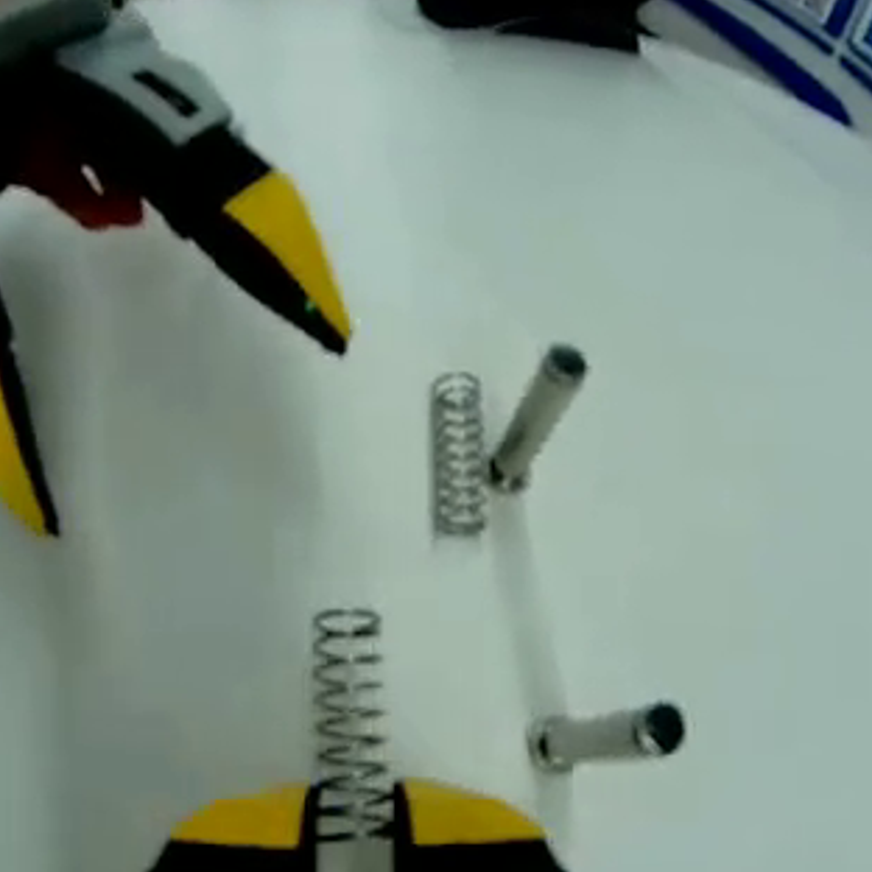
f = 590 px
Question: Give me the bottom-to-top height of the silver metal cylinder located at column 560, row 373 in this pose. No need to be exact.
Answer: ~6 cm

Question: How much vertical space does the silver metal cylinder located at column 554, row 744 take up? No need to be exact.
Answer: ~6 cm

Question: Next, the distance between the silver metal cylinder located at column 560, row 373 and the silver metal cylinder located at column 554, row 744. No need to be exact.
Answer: ~10 cm

